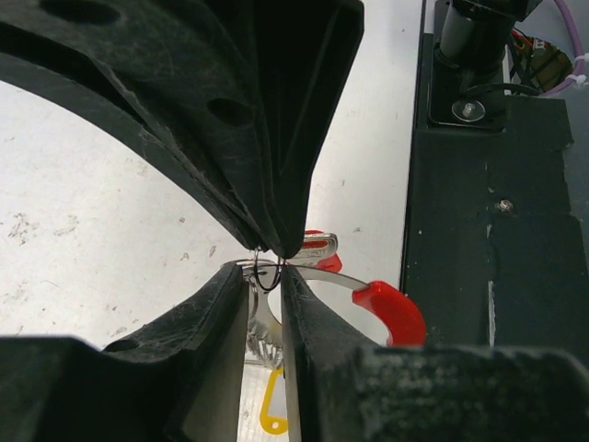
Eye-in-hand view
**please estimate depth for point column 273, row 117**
~9.0 centimeters

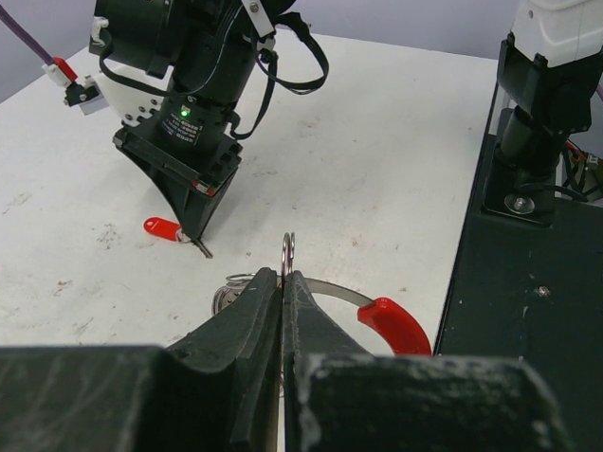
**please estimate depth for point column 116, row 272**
~41.1 centimeters

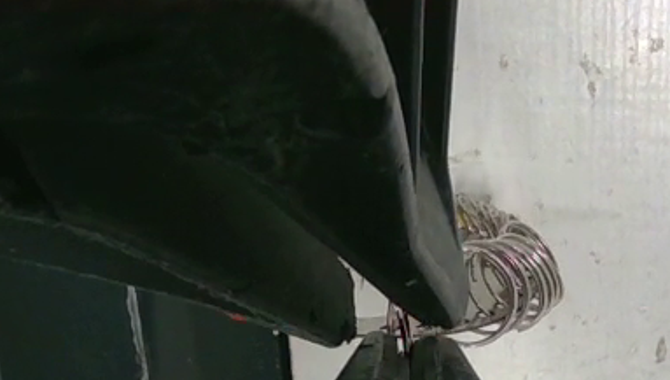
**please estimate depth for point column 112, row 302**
~34.4 centimeters

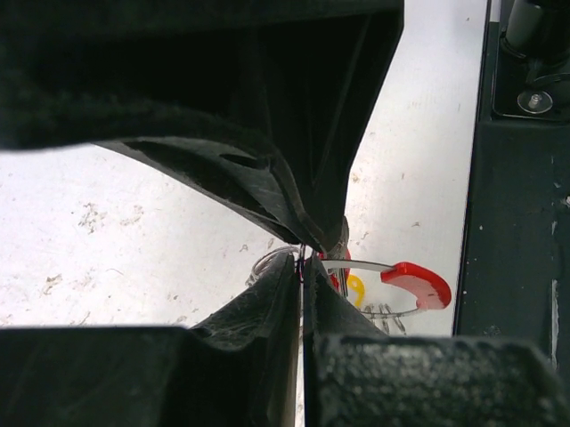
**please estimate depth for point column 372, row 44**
~9.9 centimeters

